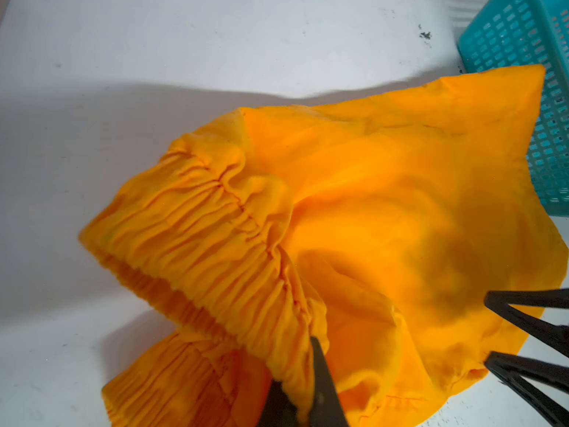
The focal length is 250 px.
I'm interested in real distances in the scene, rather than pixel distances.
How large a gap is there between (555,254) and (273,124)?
39.6 centimetres

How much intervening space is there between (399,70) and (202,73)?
0.244 meters

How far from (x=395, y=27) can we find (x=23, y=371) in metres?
0.452

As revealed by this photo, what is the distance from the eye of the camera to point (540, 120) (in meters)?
0.300

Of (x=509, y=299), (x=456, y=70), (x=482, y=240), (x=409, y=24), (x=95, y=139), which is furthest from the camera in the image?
(x=456, y=70)

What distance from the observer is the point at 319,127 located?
19.3 centimetres

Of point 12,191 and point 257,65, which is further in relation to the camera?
point 257,65

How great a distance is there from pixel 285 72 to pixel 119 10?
129 mm

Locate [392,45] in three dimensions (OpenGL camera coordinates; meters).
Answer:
(0.139, 0.200, -0.305)

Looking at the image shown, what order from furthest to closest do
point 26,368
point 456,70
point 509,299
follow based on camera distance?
1. point 456,70
2. point 509,299
3. point 26,368

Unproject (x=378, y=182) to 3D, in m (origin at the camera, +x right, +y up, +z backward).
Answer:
(0.086, 0.026, -0.222)

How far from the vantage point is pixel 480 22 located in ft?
1.065

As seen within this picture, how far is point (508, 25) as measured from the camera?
29.7 centimetres

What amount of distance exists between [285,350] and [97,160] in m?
0.164

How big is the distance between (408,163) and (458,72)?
0.799 ft

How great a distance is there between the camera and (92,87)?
170 millimetres

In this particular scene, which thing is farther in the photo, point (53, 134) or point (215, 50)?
point (215, 50)

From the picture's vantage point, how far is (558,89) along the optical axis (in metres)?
0.272

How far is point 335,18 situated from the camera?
0.271m

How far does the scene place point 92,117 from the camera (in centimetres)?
16.7

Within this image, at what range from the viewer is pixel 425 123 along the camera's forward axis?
27.8 cm

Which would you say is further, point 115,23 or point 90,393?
point 115,23

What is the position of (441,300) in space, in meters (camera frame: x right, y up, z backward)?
(0.149, -0.077, -0.229)
